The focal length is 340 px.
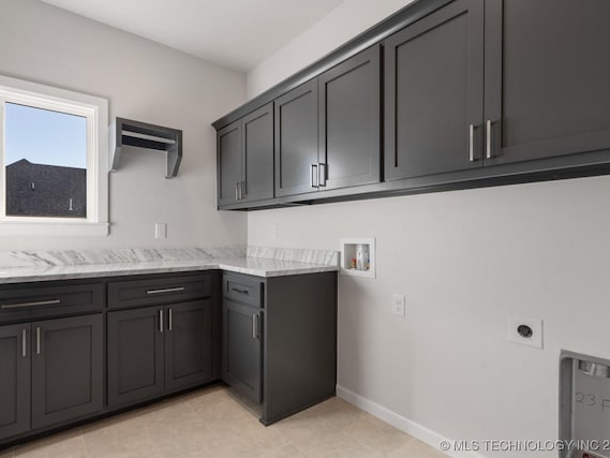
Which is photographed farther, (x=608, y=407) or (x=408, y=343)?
(x=408, y=343)

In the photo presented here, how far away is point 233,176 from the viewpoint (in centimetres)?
302

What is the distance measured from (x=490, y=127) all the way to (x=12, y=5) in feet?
10.0

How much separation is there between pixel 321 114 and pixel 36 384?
2.26m

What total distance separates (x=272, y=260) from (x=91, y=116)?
183 cm

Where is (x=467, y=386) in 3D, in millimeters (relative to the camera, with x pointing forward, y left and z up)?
(1787, -824, -801)

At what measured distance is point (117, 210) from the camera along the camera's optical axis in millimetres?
2670

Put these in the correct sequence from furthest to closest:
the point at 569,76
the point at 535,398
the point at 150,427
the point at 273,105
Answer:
the point at 273,105 → the point at 150,427 → the point at 535,398 → the point at 569,76

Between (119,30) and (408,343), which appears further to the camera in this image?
(119,30)

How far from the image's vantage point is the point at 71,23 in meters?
2.47

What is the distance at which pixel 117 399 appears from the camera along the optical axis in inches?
82.9

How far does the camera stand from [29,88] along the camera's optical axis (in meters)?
2.30

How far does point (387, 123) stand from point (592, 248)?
1011mm

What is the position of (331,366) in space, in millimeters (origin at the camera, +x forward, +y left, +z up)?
(2458, -186, -975)

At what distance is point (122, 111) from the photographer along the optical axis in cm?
270

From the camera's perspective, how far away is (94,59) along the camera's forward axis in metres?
2.58

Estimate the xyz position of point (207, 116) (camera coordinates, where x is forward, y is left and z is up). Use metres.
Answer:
(3.20, 0.92, 1.06)

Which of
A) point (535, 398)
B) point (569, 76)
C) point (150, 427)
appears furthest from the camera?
point (150, 427)

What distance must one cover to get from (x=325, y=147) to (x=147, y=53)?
187cm

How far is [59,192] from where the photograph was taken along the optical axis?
8.21ft

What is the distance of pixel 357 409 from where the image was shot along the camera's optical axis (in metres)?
2.30

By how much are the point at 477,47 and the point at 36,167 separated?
2.84 metres

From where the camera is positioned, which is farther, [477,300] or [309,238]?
[309,238]
